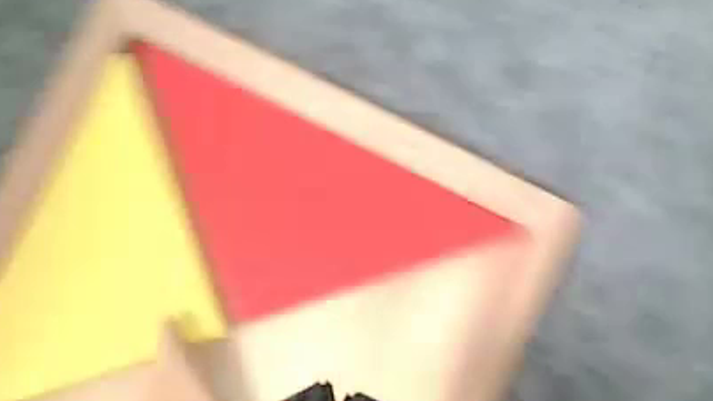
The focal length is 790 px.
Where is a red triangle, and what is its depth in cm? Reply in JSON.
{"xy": [302, 214], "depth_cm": 18.2}
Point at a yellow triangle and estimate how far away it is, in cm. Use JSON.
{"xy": [106, 260], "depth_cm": 17.9}
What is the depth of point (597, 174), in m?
0.20
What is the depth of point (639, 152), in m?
0.20
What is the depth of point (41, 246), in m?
0.18
